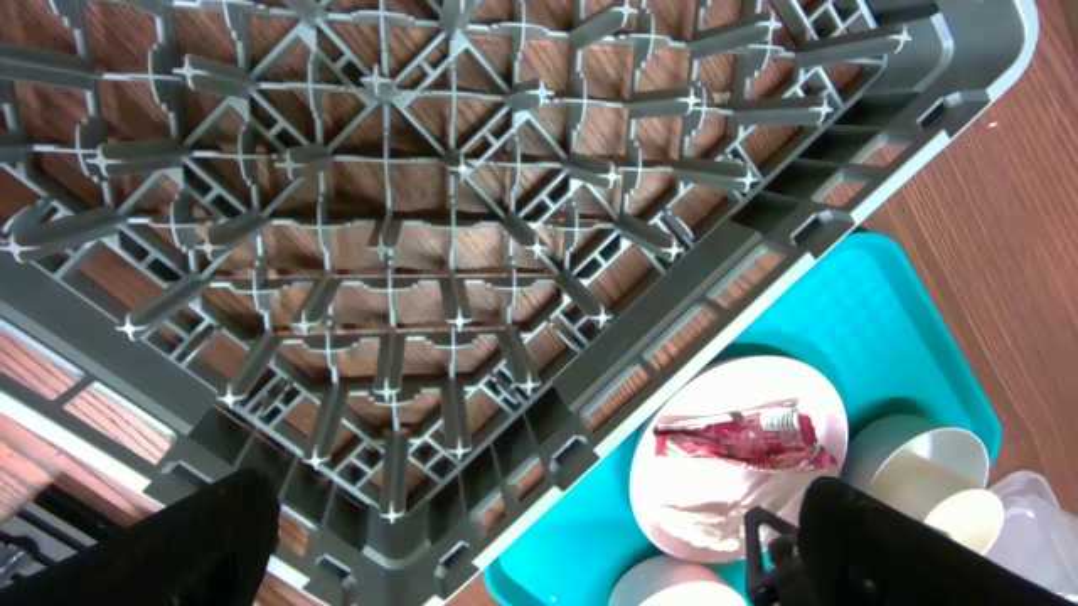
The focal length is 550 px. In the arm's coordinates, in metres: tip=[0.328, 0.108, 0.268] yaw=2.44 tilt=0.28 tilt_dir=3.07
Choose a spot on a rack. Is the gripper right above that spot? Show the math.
Rack: pixel (421, 219)
Going straight down, the gripper lands at: (443, 235)
Error right in the image ≈ -0.013 m
Error up in the image ≈ 0.010 m
Image right, in the arm's axes = (cos(yaw), sin(yaw)) = (cos(2.44), sin(2.44)) = (-0.764, 0.645)
Image up, in the arm's axes = (-sin(yaw), cos(yaw)) = (-0.645, -0.764)
Move = error right × image right + error up × image up = -0.013 × (-0.764, 0.645) + 0.010 × (-0.645, -0.764) = (0.003, -0.016) m
Target = tip + move = (0.328, 0.108) + (0.003, -0.016) = (0.331, 0.092) m
Distance to move = √(0.003² + (-0.016)²) = 0.016 m
Lined up (within 0.02 m)? 0.016 < 0.02, so yes
